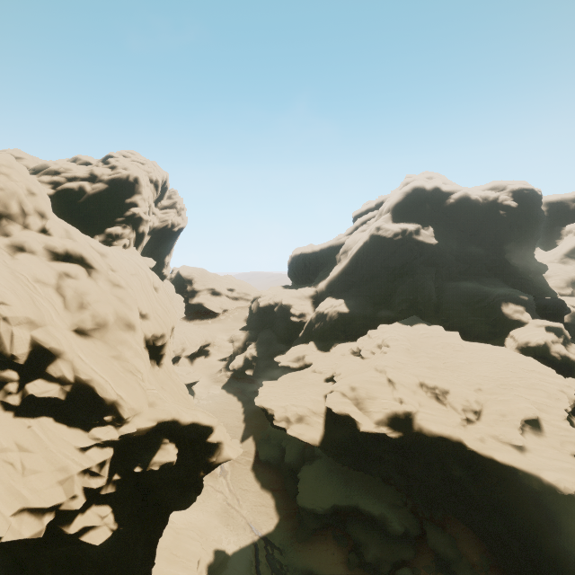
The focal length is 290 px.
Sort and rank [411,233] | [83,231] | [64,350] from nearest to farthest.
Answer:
[64,350]
[83,231]
[411,233]

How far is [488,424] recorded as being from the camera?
96.2ft

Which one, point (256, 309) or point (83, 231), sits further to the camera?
point (256, 309)

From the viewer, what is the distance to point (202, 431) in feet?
73.9

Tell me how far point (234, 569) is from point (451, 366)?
35363mm

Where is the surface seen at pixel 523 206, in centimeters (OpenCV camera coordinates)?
(5181, -1786, 6316)

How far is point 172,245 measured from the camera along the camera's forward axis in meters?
64.3

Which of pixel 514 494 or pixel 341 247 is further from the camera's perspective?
pixel 341 247

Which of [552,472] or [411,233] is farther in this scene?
[411,233]

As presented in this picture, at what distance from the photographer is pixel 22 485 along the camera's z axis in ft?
53.1

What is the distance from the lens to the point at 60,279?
2505cm

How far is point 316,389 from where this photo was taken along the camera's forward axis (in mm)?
37594

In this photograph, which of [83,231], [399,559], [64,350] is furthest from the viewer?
[83,231]

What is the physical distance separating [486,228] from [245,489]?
69.8 meters

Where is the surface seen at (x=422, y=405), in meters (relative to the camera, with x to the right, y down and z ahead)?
(14.75, 12.89, 31.36)

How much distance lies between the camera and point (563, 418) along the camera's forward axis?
2964cm

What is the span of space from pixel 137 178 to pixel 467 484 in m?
57.8

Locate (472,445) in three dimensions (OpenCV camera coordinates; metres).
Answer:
(17.59, 15.02, 27.39)

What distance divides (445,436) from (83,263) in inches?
1531

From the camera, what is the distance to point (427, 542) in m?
29.9

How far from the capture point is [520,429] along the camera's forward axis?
28.6 metres

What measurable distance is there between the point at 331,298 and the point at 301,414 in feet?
111

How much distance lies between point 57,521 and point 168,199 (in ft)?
187
